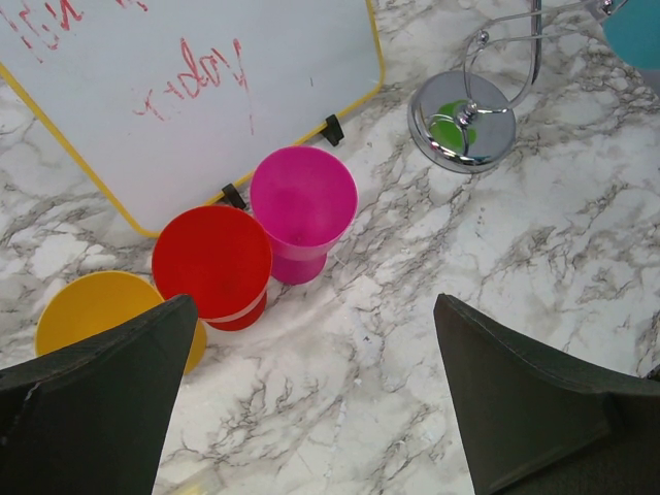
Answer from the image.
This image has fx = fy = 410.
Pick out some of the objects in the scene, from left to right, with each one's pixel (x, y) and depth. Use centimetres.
- yellow cup: [98, 302], 29.4 cm
- whiteboard: [165, 104], 37.3 cm
- red cup: [219, 256], 34.7 cm
- pink cup: [304, 198], 38.4 cm

